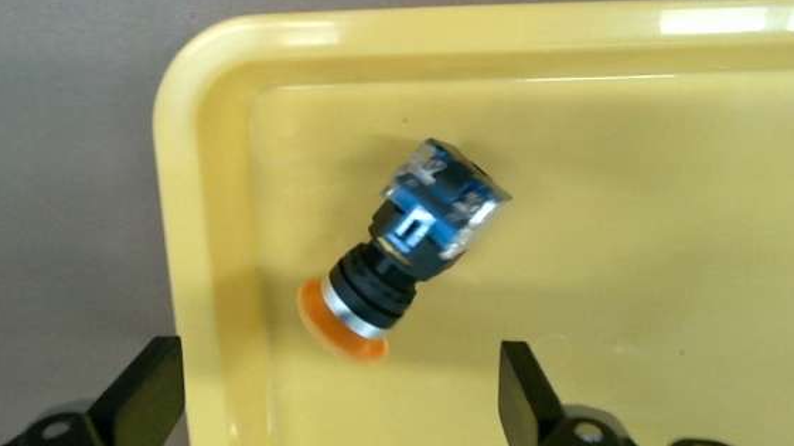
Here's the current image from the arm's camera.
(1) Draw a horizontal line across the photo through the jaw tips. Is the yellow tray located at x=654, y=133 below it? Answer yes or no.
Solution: No.
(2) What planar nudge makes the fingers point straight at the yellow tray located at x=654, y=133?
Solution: 11.4 cm to the right, 6.2 cm up.
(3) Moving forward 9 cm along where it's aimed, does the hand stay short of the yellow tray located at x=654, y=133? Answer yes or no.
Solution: No.
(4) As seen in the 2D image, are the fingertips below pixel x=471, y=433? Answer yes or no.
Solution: No.
